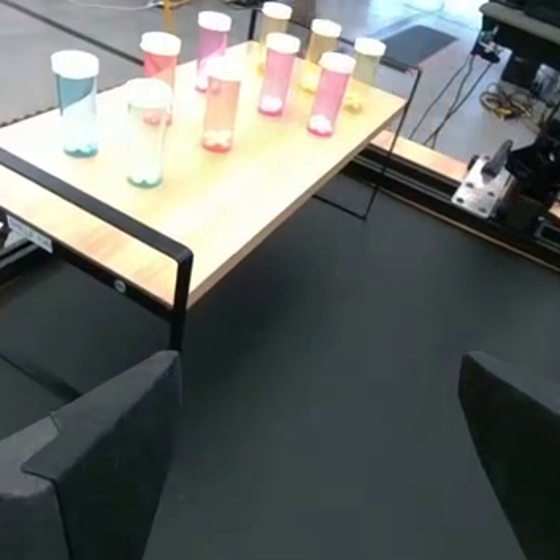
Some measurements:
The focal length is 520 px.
Query: From the camera's perspective, should a hand pushing the round white cap at pixel column 161, row 42 sideways toward the gripper start on its left or right side?
A. left
B. right
Result: A
Query: Sweeping your eyes across from the left edge, would the round white cap at pixel column 161, row 42 be seen after or before the midpoint?
A. after
B. before
Result: B
